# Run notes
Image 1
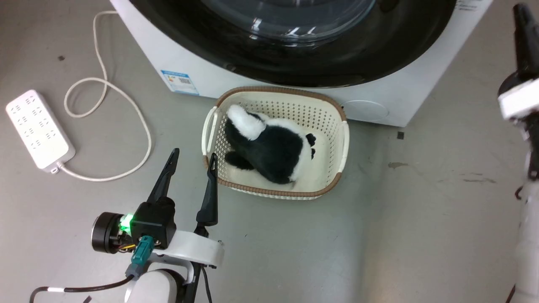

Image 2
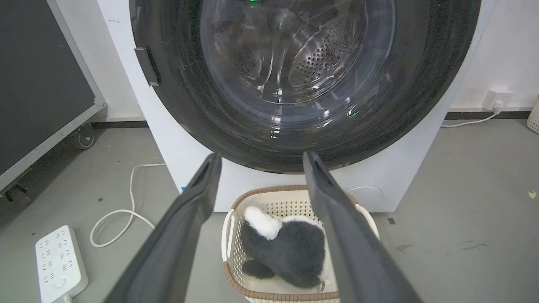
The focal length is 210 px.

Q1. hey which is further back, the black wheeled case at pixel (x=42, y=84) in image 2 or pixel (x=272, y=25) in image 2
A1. black wheeled case at pixel (x=42, y=84) in image 2

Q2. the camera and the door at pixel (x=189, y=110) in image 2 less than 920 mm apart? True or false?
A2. True.

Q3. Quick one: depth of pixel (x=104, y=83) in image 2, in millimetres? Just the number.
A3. 983

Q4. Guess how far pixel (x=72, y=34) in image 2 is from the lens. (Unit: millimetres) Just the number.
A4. 842

